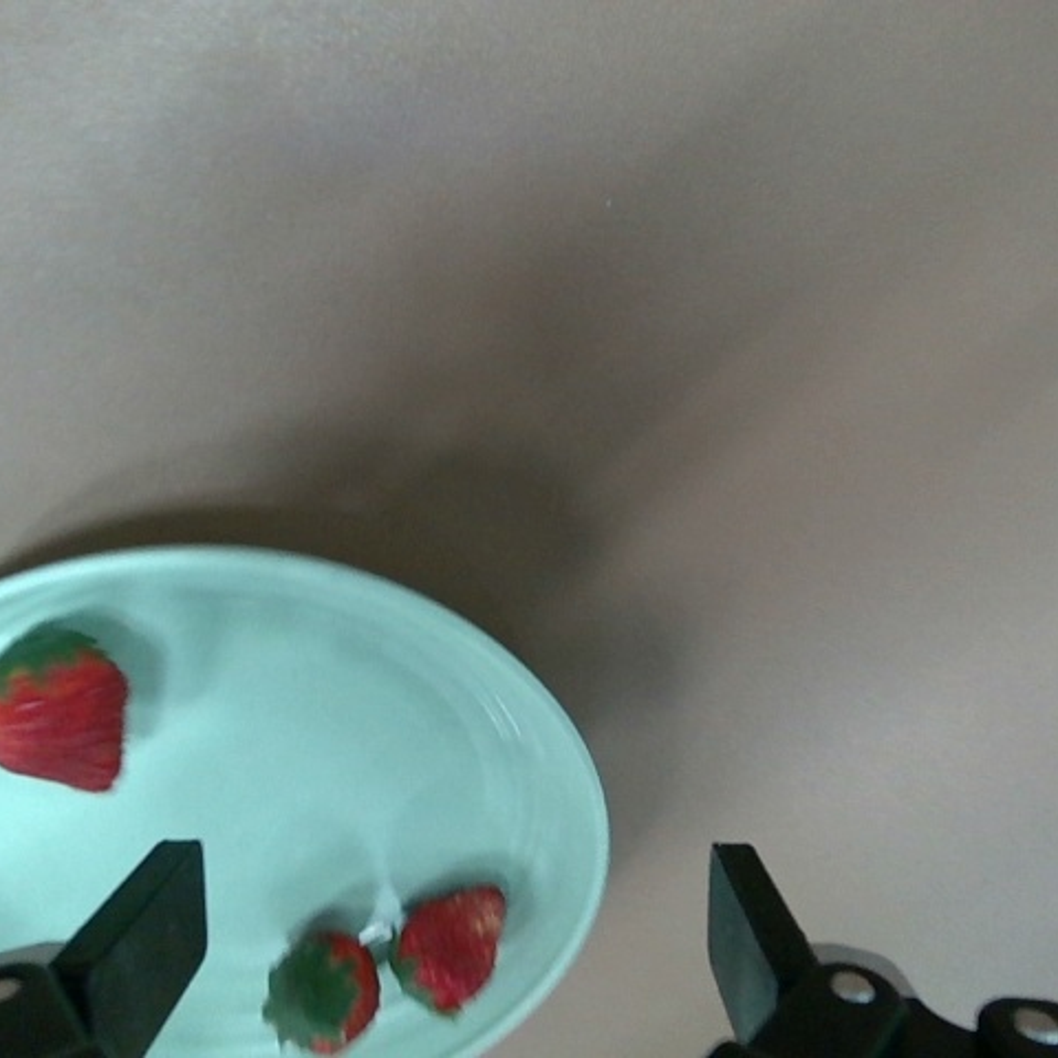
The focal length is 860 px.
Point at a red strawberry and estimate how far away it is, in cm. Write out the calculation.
Pixel: (49, 704)
Endpoints: (33, 774), (70, 631)
Size in the image = sqrt((70 - 33)^2 + (774 - 631)^2) = 148 px
Actual size ≈ 3.2 cm
Distance = focal length * actual size / size in the image = 860 * 3.2 / 148 = 18.6 cm
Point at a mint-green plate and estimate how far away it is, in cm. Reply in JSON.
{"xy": [358, 754], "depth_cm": 22.8}
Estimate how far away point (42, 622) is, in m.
0.195
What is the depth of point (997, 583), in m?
0.245
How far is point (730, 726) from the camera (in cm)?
25.2
